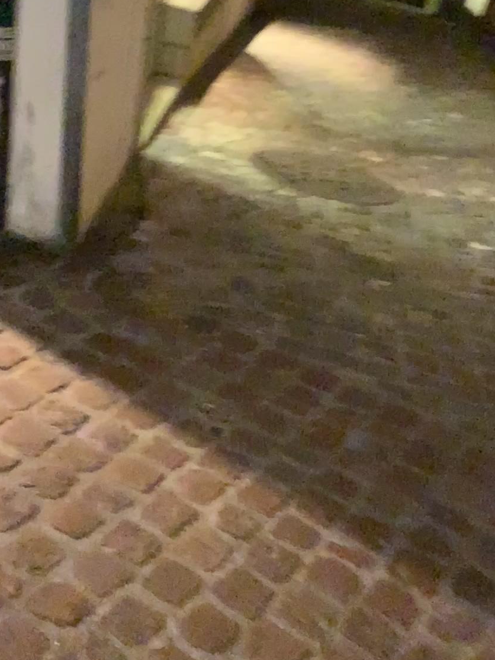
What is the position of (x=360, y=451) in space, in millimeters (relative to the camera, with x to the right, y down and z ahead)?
(255, 274, 2114)

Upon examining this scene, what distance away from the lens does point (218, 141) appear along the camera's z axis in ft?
14.0

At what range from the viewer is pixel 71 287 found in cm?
252

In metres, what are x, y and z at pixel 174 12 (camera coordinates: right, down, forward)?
(-0.37, -1.59, 4.68)

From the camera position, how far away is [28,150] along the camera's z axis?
256cm

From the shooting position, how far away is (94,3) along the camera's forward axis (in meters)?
2.52

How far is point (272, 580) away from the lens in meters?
1.71

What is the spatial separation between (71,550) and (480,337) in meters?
1.58

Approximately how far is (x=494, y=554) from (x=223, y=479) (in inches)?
22.4

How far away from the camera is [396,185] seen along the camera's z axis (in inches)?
167

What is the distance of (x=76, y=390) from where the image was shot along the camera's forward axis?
2.10 meters

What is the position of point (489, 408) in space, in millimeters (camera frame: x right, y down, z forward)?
(626, 201, 2420)

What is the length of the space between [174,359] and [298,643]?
877mm

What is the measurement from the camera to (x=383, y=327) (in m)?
2.73

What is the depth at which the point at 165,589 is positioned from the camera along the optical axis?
1.64 metres
